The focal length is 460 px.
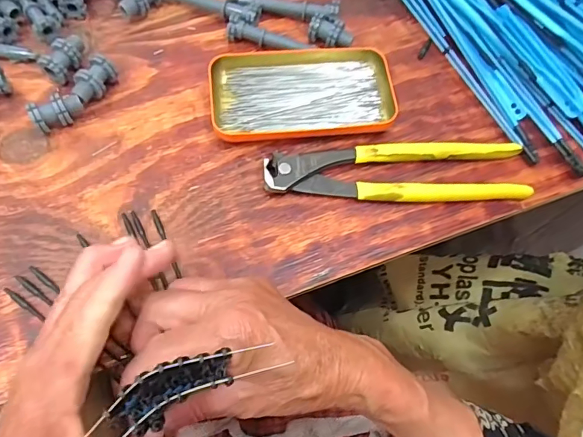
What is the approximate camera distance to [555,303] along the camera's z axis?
53.2 centimetres

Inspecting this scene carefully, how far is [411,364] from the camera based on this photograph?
738mm

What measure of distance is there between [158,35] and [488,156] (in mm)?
297

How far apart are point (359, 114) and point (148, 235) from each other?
190 mm

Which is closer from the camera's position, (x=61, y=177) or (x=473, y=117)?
(x=61, y=177)

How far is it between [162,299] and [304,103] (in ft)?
0.652

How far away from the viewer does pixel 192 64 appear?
0.396m

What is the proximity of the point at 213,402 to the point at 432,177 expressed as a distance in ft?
0.782

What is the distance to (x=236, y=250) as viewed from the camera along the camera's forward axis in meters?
0.332

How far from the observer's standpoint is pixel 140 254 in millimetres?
227

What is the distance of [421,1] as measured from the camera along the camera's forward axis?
0.422 meters

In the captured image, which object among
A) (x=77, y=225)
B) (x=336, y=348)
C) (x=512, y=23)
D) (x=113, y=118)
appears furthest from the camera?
(x=512, y=23)

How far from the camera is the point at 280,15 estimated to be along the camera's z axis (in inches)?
16.47

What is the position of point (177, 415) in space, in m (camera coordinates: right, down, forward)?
(-0.062, 0.107, 0.246)

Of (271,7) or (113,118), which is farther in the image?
(271,7)

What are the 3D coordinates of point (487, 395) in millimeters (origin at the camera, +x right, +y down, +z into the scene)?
(308, 280, 729)

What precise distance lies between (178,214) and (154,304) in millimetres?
88

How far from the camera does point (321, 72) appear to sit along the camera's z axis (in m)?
0.394

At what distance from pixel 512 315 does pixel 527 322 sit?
0.067 ft

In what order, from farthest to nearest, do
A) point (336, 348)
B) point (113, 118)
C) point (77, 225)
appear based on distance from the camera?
point (113, 118), point (77, 225), point (336, 348)

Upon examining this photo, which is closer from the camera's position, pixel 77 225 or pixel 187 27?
pixel 77 225

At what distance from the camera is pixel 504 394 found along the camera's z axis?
2.328ft

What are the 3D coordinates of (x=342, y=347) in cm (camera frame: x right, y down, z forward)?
(3.1, 7.7, 27.4)
